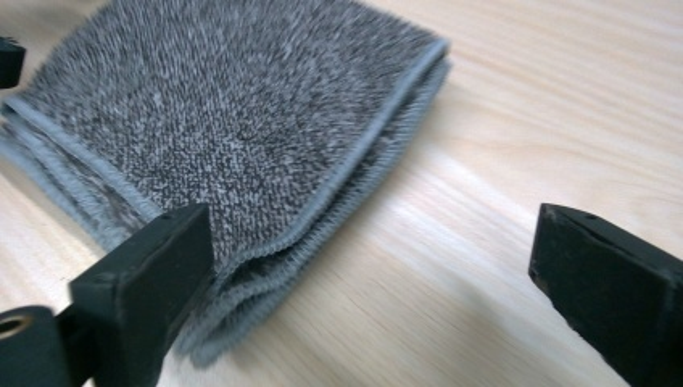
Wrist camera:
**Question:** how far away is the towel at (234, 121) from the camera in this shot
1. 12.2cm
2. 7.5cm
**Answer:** 1

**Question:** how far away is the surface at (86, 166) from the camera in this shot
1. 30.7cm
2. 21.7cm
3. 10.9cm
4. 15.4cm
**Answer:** 3

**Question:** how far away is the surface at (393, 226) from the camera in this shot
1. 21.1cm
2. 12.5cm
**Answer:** 2

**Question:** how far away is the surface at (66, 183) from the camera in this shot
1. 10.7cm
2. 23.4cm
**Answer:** 1

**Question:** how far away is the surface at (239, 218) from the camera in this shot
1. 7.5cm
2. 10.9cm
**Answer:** 2

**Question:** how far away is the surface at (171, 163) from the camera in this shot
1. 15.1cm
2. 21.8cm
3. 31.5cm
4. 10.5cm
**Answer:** 4

